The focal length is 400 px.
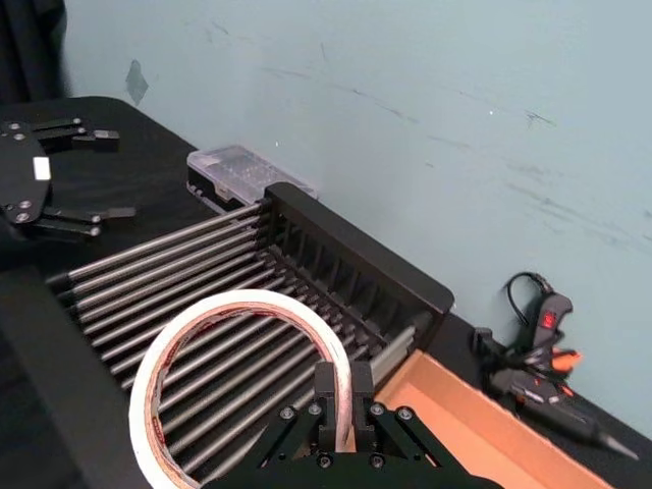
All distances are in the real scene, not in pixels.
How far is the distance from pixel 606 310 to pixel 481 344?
110mm

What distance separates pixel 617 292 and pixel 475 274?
0.396ft

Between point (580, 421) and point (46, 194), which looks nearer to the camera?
point (46, 194)

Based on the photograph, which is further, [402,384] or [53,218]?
[402,384]

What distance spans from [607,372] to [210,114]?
58.3 cm

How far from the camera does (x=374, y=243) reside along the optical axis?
1.198 feet

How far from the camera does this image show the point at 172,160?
0.601 meters

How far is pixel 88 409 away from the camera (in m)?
0.204

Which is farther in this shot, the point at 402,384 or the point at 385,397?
the point at 402,384

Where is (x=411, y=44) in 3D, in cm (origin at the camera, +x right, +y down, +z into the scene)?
(7.5, -18.8, 36.3)

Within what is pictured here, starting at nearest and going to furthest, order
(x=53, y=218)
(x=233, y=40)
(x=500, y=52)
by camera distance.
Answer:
(x=53, y=218)
(x=500, y=52)
(x=233, y=40)

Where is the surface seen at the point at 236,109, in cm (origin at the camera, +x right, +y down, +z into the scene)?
(-12.7, -19.5, 55.3)

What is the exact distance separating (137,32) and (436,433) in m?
0.710

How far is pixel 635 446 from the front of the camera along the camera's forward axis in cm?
35.1

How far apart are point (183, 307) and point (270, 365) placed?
10.0 cm

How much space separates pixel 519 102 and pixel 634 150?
0.294 feet

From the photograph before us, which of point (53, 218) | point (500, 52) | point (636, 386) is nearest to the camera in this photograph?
point (53, 218)

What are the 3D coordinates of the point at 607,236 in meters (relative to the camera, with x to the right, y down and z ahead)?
(0.223, -0.011, 0.317)

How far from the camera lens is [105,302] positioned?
324mm

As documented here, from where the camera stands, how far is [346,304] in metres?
0.388

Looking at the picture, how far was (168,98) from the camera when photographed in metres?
0.651

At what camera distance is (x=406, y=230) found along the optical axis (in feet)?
1.456

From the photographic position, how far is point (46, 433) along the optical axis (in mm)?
272
